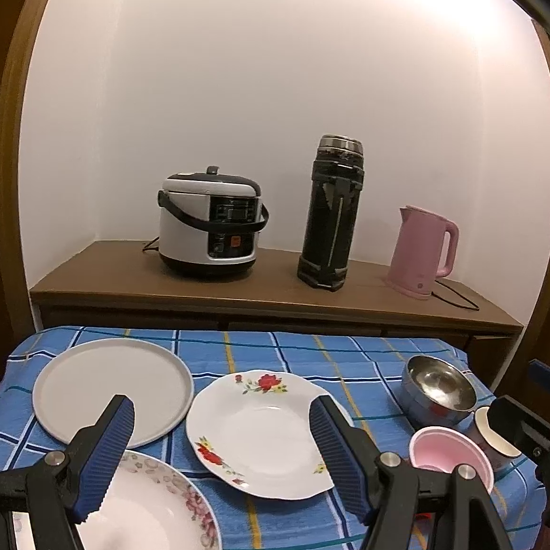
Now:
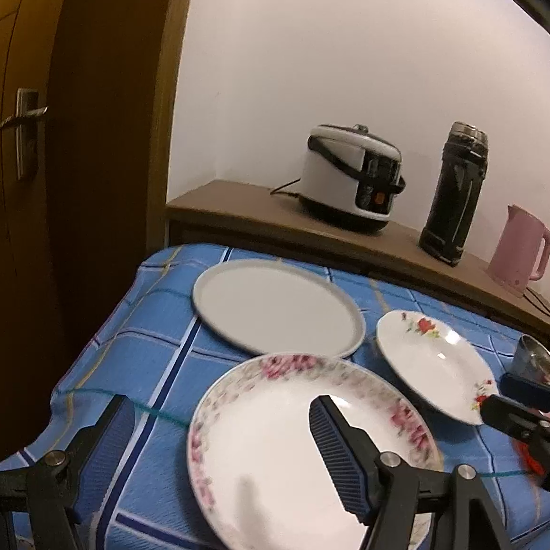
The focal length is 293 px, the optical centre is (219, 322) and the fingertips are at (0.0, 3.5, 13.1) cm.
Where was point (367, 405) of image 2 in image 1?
[164, 490]
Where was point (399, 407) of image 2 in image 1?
[190, 493]
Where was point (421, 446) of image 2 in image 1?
[209, 533]
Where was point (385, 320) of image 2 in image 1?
[214, 388]
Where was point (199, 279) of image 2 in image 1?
[40, 374]
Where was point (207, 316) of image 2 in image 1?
[38, 413]
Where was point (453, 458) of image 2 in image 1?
[283, 532]
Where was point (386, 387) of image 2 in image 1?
[176, 475]
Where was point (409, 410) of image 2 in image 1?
[199, 496]
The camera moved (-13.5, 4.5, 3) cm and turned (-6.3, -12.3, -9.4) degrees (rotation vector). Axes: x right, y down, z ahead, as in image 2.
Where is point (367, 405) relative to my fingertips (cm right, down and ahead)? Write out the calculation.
Same point in image 1: (164, 490)
Lens distortion: too large to triangulate
Depth ~ 20.3 cm
Right of the camera ~ 11.7 cm
Down from the camera ~ 6.5 cm
From the fingertips = (right, down, depth) - fingertips = (11.7, 6.5, 20.3) - (0.0, 3.5, 13.1) = (11.7, 3.0, 7.2) cm
Between the fingers? no
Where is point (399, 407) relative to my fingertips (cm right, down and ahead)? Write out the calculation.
Same point in image 1: (190, 493)
Lens distortion: too large to triangulate
Depth ~ 18.7 cm
Right of the camera ~ 13.8 cm
Down from the camera ~ 6.5 cm
From the fingertips = (right, down, depth) - fingertips = (13.8, 6.5, 18.7) - (0.0, 3.5, 13.1) = (13.8, 3.0, 5.6) cm
Between the fingers? no
